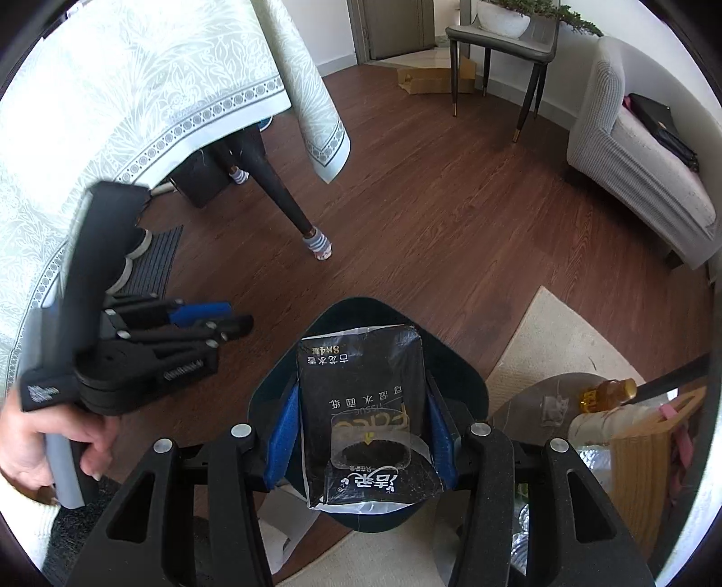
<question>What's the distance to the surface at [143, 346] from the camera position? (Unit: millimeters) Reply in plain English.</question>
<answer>The distance from the camera to the surface at [143, 346] is 108 mm.</answer>
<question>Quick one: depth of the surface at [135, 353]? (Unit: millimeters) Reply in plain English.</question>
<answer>The surface at [135, 353] has a depth from the camera of 99 mm.</answer>
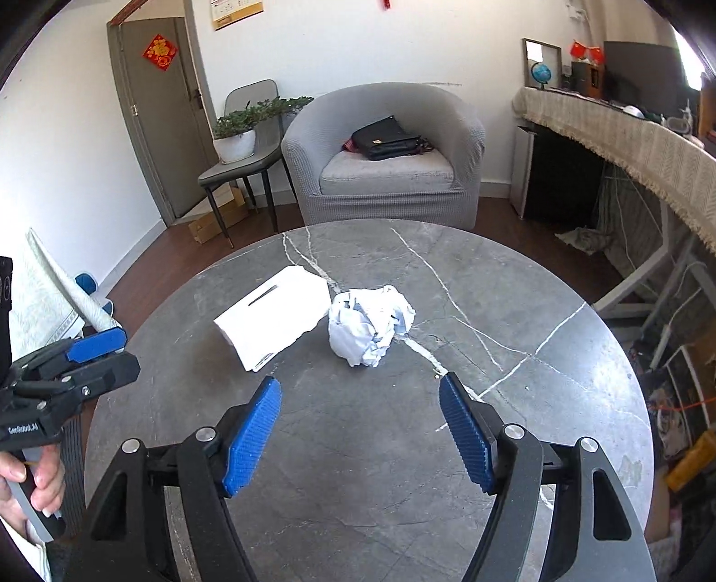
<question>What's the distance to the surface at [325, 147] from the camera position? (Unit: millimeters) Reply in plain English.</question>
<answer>The distance from the camera to the surface at [325, 147] is 1004 mm.</answer>
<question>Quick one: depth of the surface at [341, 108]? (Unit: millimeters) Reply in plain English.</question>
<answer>The surface at [341, 108] has a depth from the camera of 1092 mm.</answer>
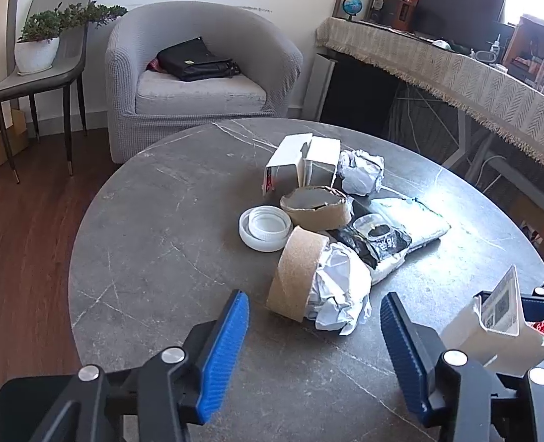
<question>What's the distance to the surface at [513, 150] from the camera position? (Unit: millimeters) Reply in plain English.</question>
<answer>The distance from the camera to the surface at [513, 150] is 847 mm.</answer>
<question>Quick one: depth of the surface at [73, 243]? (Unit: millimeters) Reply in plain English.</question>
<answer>The surface at [73, 243] has a depth from the camera of 826 mm.</answer>
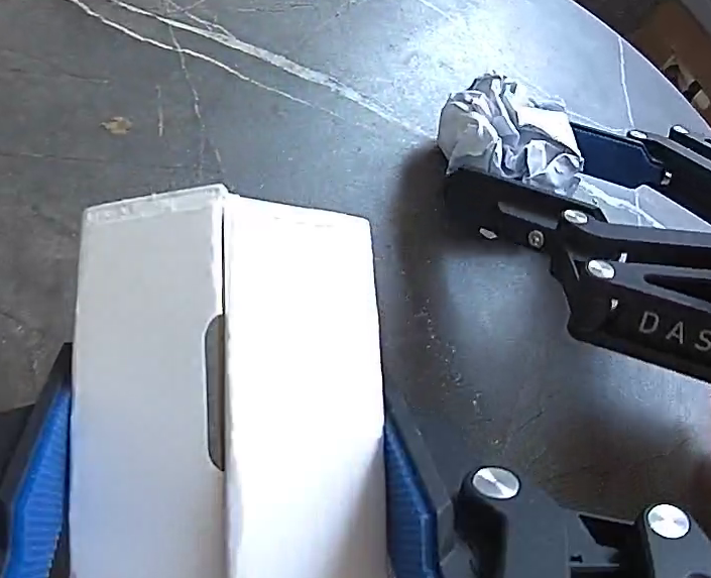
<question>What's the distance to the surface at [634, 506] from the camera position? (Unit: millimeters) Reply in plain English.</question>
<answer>The distance from the camera to the surface at [634, 506] is 196 mm.</answer>
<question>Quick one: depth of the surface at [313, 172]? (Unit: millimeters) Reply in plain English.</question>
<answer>The surface at [313, 172] has a depth from the camera of 194 mm.</answer>
